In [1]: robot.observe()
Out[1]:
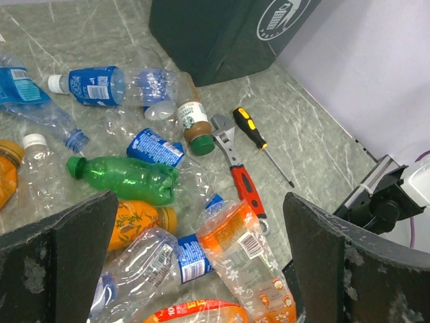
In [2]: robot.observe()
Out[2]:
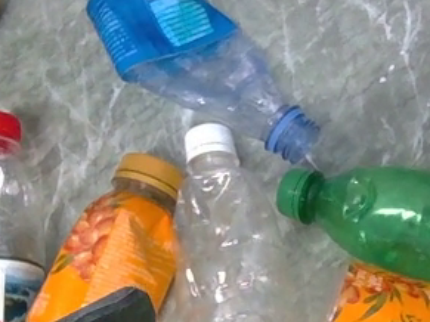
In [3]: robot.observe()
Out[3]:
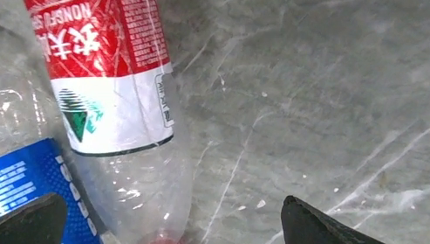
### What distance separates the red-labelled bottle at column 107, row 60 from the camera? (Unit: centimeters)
Estimated at 16.8 centimeters.

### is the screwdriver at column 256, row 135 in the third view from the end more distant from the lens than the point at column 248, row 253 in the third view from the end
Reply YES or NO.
YES

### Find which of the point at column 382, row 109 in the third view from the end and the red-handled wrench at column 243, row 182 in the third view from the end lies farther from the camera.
The point at column 382, row 109 in the third view from the end, it's more distant.

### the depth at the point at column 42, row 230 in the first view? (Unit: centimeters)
The depth is 8.9 centimeters.

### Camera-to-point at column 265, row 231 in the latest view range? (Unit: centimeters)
Looks like 25.2 centimeters.

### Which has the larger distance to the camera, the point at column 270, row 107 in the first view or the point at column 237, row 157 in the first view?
The point at column 270, row 107 in the first view is deeper.

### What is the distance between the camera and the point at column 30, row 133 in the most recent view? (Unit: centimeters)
The point at column 30, row 133 in the most recent view sits about 23.4 centimeters away.

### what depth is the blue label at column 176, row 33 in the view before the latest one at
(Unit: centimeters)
The depth is 43.8 centimeters.

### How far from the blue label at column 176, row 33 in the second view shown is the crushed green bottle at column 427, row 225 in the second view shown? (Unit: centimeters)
About 21.4 centimeters apart.

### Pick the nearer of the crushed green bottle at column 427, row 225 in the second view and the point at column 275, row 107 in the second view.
The crushed green bottle at column 427, row 225 in the second view is in front.

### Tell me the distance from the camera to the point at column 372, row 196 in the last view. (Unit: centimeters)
Its depth is about 24.9 centimeters.

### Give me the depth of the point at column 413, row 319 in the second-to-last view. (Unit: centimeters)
I'd estimate 28.8 centimeters.

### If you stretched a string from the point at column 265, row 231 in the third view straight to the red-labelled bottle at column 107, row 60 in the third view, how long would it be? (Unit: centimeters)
Around 15.5 centimeters.

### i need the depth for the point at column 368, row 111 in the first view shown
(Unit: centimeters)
It's roughly 75.9 centimeters from the lens.

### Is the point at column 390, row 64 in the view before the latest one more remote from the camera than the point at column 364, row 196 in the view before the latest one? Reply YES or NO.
YES

